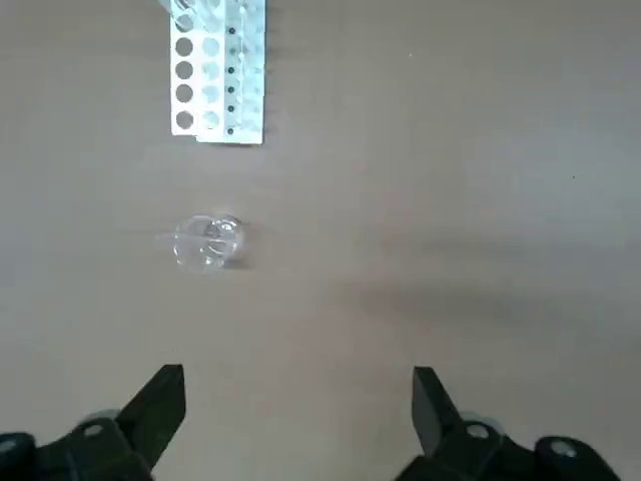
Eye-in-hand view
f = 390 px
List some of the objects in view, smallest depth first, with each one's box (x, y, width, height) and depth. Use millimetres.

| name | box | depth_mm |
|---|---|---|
| perforated metal bracket | [170, 0, 95, 144] | 485 |
| clear glass bulb | [155, 215, 89, 59] | 617 |

